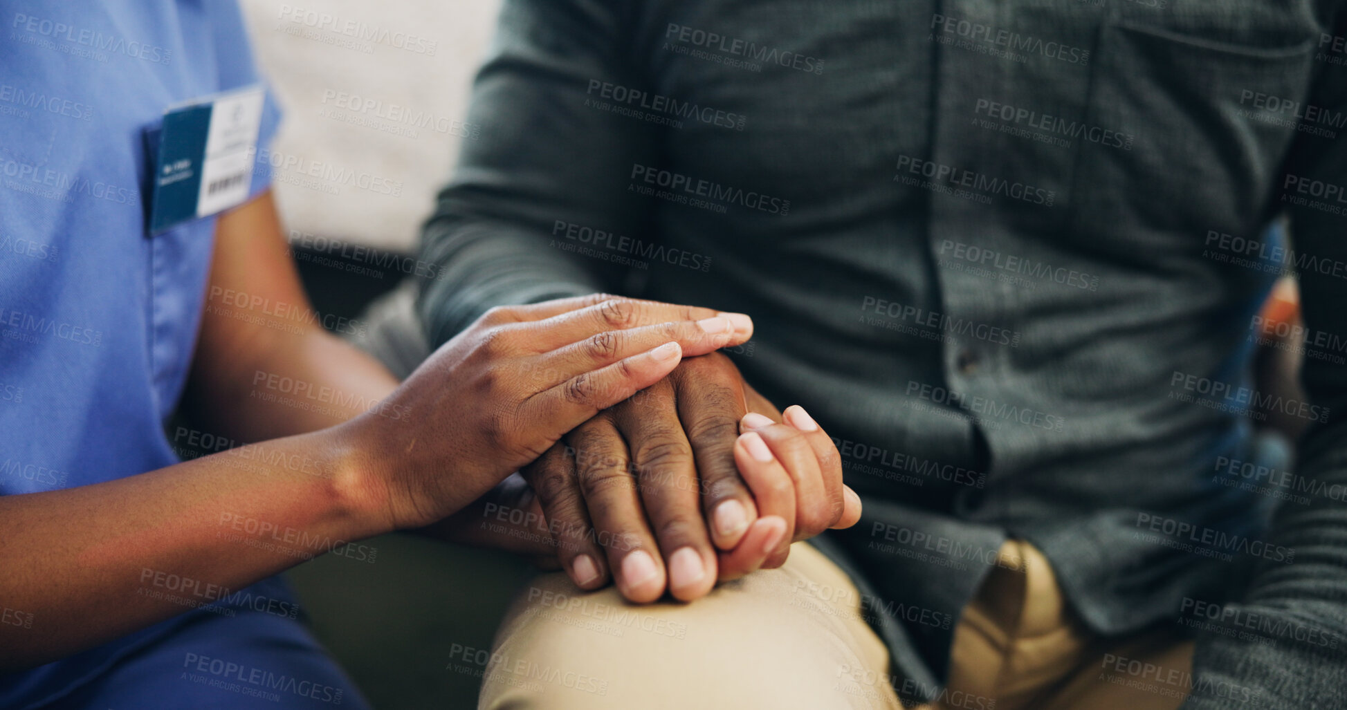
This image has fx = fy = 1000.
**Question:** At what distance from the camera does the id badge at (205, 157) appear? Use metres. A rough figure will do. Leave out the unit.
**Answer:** 0.48

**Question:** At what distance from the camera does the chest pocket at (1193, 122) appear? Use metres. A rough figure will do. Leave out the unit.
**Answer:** 0.49

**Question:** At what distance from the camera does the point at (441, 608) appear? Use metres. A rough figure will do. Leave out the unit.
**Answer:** 0.63

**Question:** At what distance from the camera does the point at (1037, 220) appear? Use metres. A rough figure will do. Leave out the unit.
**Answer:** 0.50

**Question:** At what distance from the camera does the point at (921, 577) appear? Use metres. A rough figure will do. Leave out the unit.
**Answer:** 0.50

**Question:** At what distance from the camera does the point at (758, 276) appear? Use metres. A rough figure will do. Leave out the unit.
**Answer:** 0.55

